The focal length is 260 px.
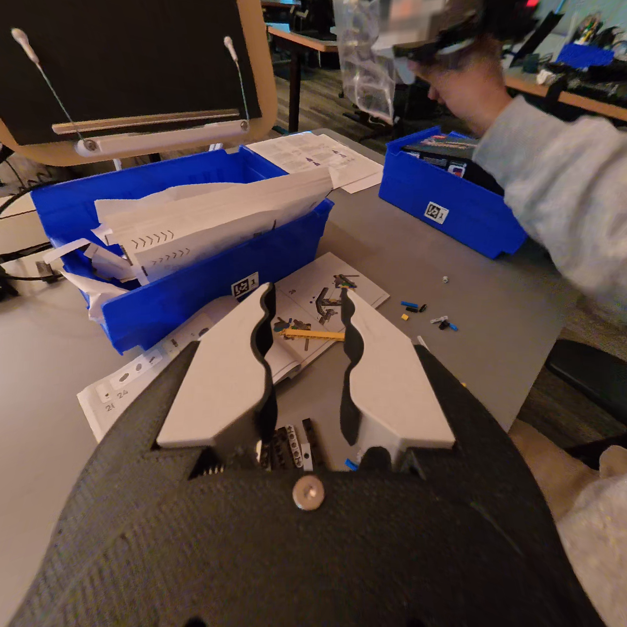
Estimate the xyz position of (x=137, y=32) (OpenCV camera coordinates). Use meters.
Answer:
(-0.194, -0.310, 0.290)

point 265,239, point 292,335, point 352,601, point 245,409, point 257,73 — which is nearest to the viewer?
point 352,601

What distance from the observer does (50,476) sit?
223 mm

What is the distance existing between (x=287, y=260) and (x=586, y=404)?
1.47 m

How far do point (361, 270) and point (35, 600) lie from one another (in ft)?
1.37

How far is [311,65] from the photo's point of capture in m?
4.29

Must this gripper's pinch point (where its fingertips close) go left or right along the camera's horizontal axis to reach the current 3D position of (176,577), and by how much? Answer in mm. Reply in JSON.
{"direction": "left", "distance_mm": 21}

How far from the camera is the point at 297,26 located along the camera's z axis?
1883 mm

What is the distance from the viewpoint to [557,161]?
27.3 cm

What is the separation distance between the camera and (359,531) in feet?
0.15

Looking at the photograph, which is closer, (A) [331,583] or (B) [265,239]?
(A) [331,583]

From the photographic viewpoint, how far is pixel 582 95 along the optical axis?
1.12 metres

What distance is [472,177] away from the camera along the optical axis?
1.530 ft

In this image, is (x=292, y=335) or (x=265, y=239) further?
(x=292, y=335)

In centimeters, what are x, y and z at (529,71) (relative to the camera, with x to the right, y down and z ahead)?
(113.7, -127.4, 138.6)

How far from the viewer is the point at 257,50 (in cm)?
36.7

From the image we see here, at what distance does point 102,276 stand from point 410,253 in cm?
46.0

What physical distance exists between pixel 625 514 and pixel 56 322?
58.5cm

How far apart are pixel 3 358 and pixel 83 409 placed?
0.12m

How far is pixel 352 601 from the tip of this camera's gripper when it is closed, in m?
0.13

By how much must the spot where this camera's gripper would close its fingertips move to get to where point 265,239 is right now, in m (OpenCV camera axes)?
(-0.054, -0.069, 0.145)

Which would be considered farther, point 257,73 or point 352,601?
point 257,73

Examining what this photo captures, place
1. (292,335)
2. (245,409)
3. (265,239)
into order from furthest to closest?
(292,335)
(265,239)
(245,409)

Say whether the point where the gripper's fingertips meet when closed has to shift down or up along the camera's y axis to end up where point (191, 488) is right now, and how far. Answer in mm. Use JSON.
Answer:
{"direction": "down", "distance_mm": 48}

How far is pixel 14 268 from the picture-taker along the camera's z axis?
1.153 feet

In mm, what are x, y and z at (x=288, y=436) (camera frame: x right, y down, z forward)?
(-24, 120, 257)

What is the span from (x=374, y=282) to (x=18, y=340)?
44.6 cm
